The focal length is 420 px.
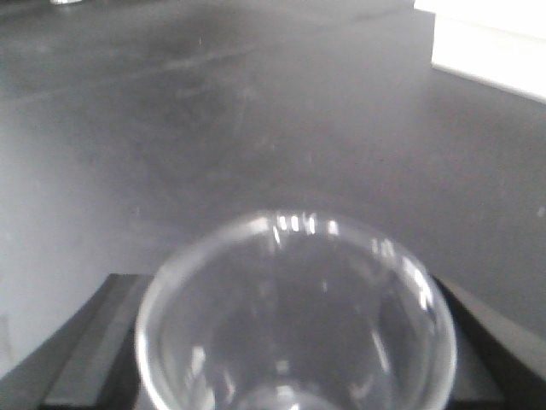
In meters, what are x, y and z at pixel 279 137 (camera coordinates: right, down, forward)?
(0.005, -0.036, 0.284)

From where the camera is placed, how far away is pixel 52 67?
400 mm

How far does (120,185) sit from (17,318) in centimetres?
9.2

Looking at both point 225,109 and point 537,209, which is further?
point 225,109

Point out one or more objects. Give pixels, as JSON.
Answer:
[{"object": "beaker", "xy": [294, 334]}]

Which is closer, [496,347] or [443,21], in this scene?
[496,347]

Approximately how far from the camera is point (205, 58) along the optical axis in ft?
1.35

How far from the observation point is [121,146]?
0.28m

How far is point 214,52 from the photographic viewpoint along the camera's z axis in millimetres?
427

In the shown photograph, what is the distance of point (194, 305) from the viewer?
105 millimetres

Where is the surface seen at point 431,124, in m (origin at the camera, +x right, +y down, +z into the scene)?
(0.109, -0.046, 0.292)

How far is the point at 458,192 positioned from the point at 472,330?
0.519ft

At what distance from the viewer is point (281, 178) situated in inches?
9.62

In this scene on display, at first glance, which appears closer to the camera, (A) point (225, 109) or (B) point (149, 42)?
(A) point (225, 109)

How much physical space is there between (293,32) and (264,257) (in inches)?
16.11

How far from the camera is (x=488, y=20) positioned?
12.24 inches

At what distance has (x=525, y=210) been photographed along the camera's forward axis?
21.6cm

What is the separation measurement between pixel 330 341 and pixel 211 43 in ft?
1.31
